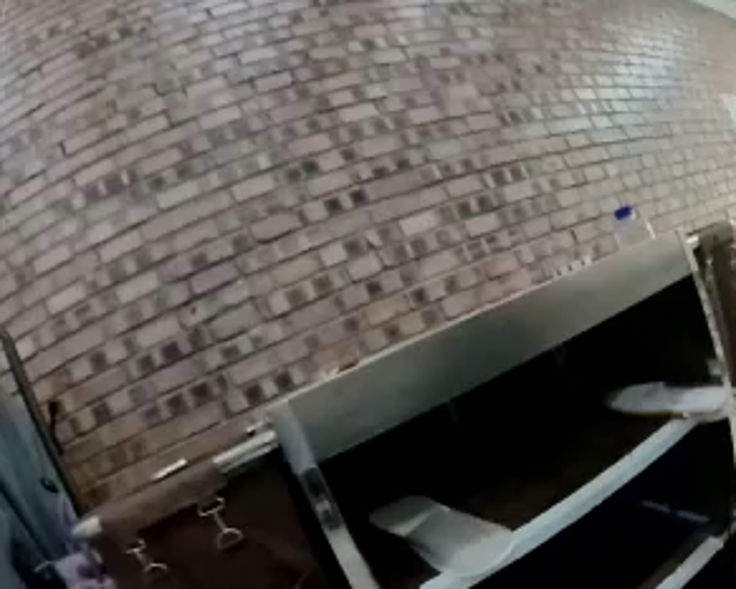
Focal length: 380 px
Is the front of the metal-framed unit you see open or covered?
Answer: Open
How far from the camera would you say the spot @ (332,522) is? Measure in millimeters. Number only.
Answer: 360
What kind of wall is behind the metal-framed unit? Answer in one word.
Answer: Brick
Looking at this photo, what's the depth of the spot at pixel (398,165)? Measure in millimeters. Number only.
Answer: 1084
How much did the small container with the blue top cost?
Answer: I can't tell its price from the photo.
